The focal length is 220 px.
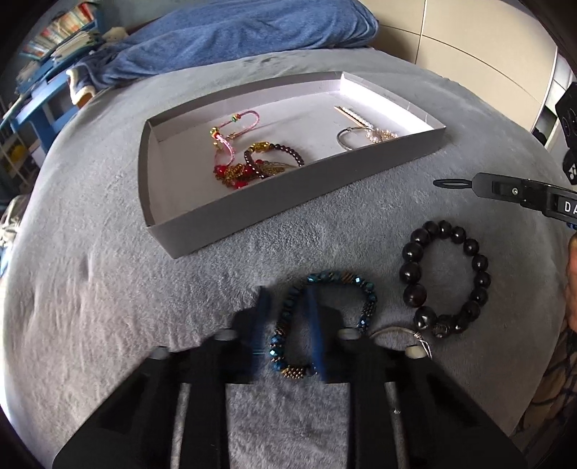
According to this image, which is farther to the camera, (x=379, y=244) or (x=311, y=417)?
(x=379, y=244)

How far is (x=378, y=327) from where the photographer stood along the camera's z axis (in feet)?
0.353

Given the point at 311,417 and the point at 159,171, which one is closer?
the point at 311,417

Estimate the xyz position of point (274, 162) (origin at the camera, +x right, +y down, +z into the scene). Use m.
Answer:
(-0.012, -0.063, 0.179)

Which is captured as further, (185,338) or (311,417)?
(185,338)

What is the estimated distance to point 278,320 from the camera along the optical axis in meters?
0.111

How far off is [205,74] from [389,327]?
0.614m

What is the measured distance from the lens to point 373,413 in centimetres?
4.3

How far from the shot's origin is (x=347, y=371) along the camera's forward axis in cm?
6.6

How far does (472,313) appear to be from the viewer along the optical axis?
3.81 inches

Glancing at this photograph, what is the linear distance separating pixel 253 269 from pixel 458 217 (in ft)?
0.562

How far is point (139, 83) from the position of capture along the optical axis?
51.9 centimetres

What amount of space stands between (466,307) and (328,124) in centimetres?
22.0

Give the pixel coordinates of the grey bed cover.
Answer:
(90, 289)

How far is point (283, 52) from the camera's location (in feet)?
1.964

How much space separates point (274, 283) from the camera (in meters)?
0.124

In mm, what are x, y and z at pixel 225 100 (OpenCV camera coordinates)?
(-78, -171, 229)

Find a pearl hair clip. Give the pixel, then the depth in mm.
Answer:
[355,117], 230 mm

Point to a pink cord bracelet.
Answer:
(248,115)

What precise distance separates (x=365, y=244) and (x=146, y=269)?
0.487 ft

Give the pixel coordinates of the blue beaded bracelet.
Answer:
(364,289)
